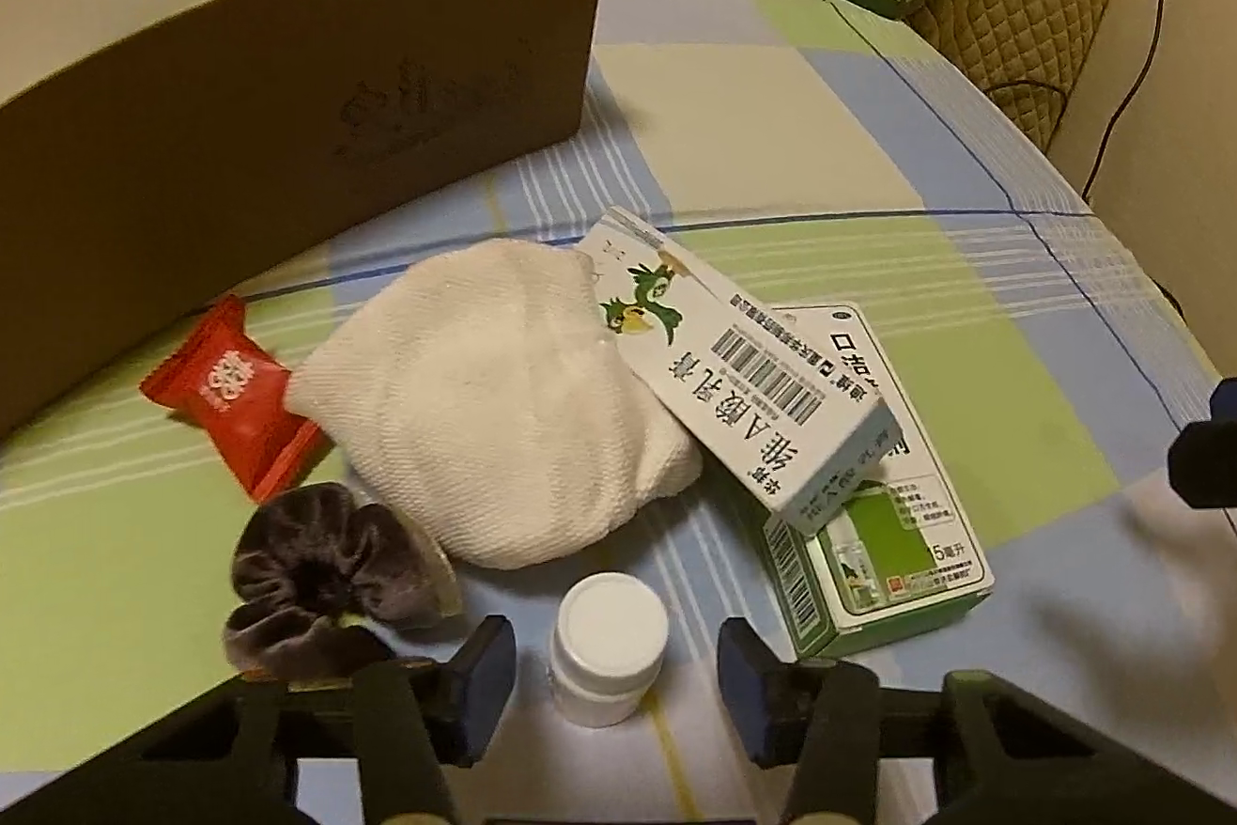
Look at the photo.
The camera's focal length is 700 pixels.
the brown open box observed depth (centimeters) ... 19
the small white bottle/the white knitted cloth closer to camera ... small white bottle
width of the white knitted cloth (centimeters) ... 8
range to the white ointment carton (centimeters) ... 19
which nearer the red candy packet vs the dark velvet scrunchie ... dark velvet scrunchie
